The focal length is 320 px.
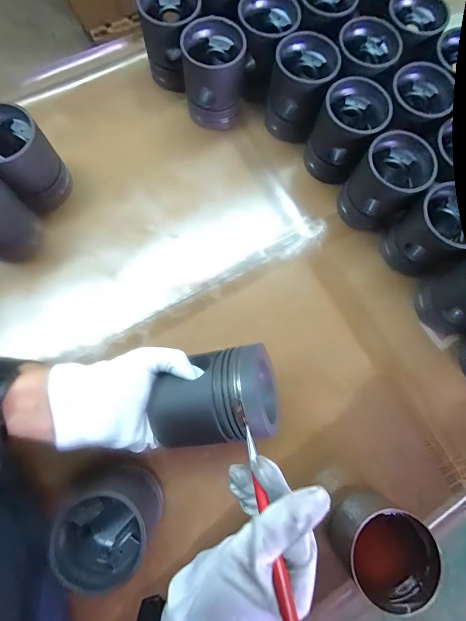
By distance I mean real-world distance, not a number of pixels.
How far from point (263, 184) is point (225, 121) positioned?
0.400 ft

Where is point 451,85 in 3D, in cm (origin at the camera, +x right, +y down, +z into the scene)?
(31.5, -32.4, 46.1)

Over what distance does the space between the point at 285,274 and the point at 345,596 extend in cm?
43.0

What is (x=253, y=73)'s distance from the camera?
0.532m

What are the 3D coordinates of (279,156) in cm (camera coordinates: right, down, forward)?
(7.8, -25.7, 53.4)

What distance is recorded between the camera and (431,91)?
472mm

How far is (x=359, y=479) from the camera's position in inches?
17.52

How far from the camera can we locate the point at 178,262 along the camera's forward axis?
497mm

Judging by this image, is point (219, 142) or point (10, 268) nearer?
point (10, 268)

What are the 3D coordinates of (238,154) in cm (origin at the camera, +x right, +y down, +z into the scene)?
(0.9, -26.2, 53.8)

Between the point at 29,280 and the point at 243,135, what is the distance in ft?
1.369

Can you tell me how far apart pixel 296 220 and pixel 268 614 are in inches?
18.31

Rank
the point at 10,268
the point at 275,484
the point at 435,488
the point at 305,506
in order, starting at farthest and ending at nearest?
the point at 10,268, the point at 435,488, the point at 275,484, the point at 305,506

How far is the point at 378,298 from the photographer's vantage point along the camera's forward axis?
1.670 feet

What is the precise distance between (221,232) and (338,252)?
0.190 meters

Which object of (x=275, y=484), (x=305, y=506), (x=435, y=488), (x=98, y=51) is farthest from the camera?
(x=98, y=51)

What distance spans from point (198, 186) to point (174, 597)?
0.505m

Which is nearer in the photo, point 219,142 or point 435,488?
point 435,488

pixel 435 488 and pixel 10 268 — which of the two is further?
pixel 10 268

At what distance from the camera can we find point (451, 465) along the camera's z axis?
1.433 feet

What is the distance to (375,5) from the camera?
0.498 meters

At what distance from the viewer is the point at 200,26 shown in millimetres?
463

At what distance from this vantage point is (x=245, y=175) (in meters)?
0.527
